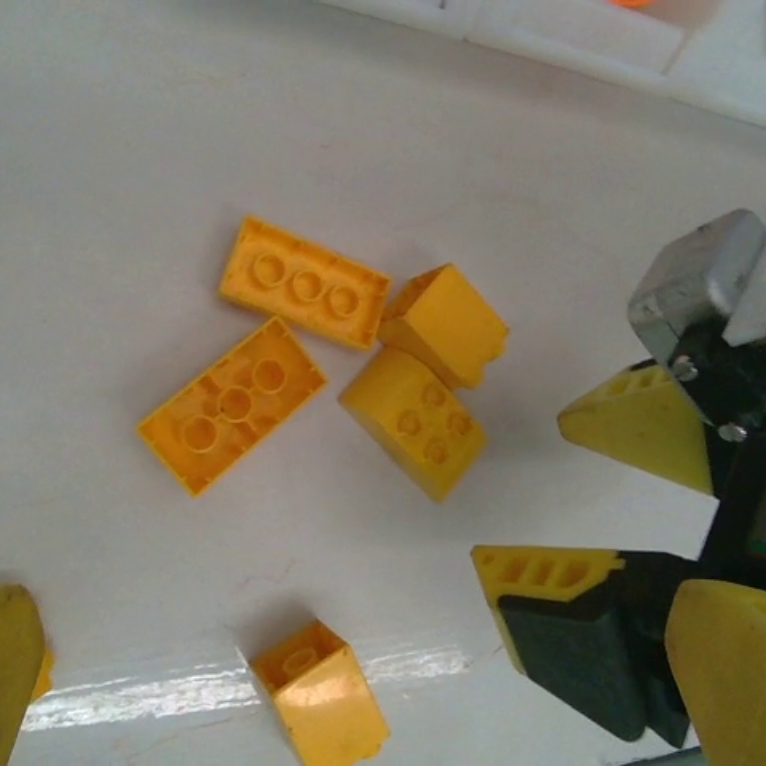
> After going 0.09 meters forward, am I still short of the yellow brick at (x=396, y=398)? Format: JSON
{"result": true}
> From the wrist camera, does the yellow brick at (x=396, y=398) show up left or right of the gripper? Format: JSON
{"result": "right"}
